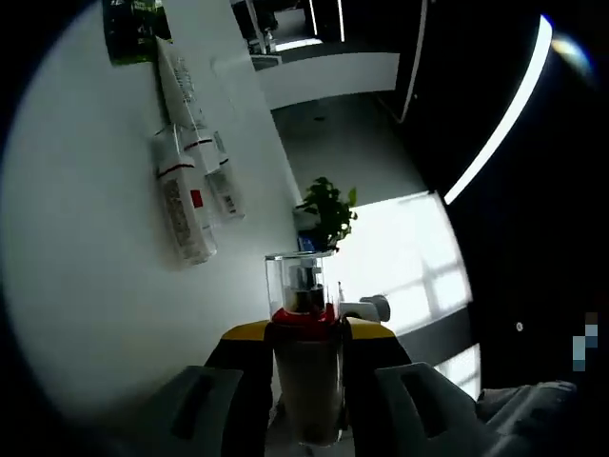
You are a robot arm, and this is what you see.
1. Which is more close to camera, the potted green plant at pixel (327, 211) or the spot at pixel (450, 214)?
the potted green plant at pixel (327, 211)
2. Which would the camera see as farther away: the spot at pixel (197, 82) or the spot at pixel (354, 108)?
the spot at pixel (354, 108)
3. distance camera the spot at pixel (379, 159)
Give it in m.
2.80 meters
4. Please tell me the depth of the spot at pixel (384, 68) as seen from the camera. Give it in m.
2.09 meters
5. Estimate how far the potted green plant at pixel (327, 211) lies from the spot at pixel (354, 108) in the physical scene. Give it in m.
3.05 meters
